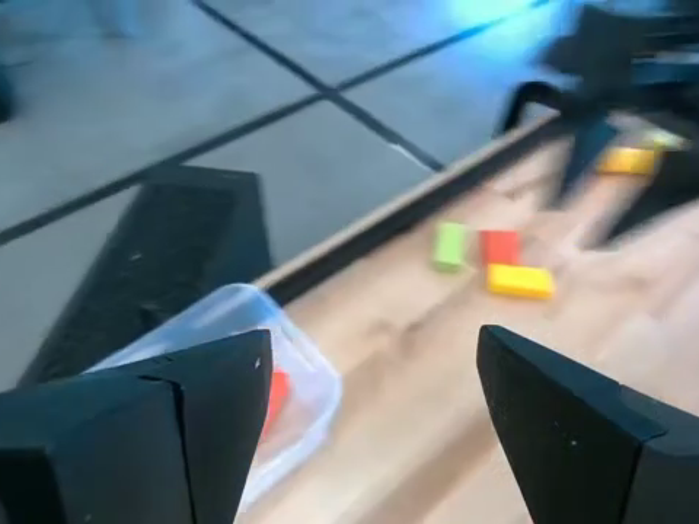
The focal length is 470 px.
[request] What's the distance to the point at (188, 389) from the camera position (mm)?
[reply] ~66 millimeters
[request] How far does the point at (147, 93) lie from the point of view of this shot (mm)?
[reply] ~2298 millimeters
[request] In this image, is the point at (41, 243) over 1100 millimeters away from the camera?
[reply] yes
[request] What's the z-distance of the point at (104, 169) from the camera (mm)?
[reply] ~1936 millimeters
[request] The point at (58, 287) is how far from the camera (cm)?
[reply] ~155.1 centimeters
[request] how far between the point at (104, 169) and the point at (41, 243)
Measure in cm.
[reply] ~42.6 centimeters
